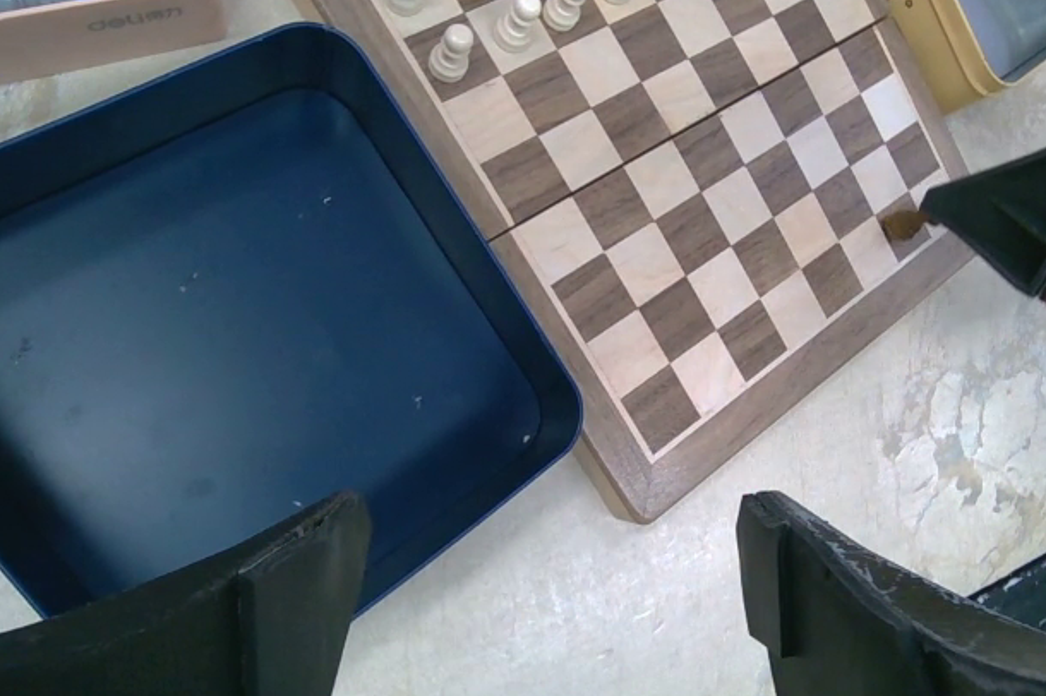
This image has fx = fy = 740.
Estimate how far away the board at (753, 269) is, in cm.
36.7
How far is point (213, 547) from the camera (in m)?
0.283
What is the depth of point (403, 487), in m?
0.312
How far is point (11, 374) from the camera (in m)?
0.262
